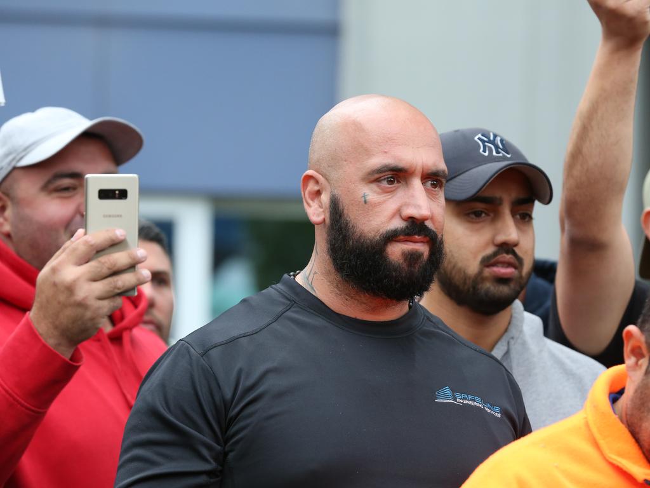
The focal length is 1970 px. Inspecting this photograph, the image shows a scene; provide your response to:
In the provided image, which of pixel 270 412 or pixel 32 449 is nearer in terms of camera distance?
pixel 270 412

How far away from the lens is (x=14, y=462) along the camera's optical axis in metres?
4.50

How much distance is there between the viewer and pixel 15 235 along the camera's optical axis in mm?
5566

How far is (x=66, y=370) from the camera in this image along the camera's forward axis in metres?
4.48

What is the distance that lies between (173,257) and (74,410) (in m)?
8.11

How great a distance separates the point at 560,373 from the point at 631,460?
226cm

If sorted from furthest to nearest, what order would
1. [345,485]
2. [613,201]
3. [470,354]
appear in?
[613,201], [470,354], [345,485]

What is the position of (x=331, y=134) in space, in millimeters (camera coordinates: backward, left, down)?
(-4742, -15, -264)

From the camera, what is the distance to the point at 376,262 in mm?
4449

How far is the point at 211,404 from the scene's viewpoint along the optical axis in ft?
13.2

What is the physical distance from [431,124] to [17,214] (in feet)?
4.58

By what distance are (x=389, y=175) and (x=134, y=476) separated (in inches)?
40.0

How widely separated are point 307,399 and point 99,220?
2.37ft

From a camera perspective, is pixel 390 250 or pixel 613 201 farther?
pixel 613 201

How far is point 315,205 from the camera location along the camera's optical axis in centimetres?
475

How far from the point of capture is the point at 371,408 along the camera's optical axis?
165 inches

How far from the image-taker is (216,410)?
4.04 meters

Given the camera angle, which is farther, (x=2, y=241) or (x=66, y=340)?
(x=2, y=241)

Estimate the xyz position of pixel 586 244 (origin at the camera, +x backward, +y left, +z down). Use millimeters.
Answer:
(-5910, -787, 1)

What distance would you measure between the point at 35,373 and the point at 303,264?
30.9 feet

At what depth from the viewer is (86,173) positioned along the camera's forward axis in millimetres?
5758

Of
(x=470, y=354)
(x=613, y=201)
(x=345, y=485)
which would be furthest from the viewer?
(x=613, y=201)

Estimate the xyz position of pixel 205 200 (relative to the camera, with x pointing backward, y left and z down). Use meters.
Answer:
(-13.31, 0.81, -0.29)
